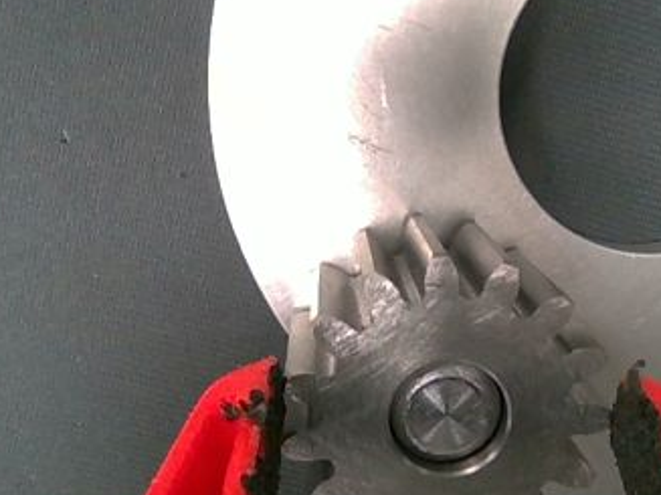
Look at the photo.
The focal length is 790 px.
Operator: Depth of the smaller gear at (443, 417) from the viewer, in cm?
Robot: 9.5cm.
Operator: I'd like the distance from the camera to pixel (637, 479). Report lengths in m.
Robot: I'd say 0.089m.
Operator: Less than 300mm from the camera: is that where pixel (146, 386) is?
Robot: yes
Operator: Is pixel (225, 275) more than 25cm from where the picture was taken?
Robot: no
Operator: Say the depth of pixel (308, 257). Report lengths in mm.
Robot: Looks like 125mm.
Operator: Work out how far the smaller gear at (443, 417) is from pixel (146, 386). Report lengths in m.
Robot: About 0.062m apart.
